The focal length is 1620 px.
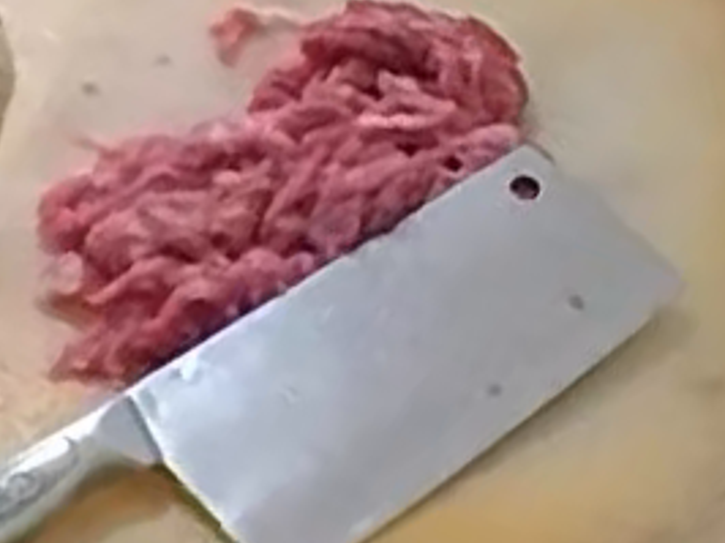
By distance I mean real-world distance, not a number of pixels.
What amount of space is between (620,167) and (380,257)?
0.377 ft

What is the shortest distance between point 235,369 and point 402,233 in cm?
8.1

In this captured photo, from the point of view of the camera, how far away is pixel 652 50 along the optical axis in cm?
70.4

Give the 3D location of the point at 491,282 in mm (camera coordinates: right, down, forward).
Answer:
(45, 4, 564)

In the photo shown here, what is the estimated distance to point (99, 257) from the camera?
58.8cm

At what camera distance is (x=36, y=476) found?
51.1 centimetres

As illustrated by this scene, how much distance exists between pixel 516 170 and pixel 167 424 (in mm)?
173

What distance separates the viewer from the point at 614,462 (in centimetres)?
52.6

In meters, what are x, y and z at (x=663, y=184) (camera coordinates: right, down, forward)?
(0.116, -0.034, 0.621)

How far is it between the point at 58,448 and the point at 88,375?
39 millimetres

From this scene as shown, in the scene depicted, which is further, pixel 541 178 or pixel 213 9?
pixel 213 9

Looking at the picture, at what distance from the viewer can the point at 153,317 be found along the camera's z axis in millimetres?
566

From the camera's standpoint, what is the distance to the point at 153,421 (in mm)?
529

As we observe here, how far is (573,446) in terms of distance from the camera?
53.2 centimetres

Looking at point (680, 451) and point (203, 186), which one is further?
point (203, 186)

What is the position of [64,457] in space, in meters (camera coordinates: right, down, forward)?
(-0.092, 0.058, 0.515)

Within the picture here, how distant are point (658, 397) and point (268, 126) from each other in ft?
0.607

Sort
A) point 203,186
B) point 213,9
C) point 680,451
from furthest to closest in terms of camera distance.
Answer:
1. point 213,9
2. point 203,186
3. point 680,451

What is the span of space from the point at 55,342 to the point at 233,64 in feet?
0.591

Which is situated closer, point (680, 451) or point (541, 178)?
point (680, 451)

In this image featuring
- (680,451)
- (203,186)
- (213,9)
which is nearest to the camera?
(680,451)

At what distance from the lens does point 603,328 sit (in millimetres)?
565

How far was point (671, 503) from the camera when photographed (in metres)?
0.514
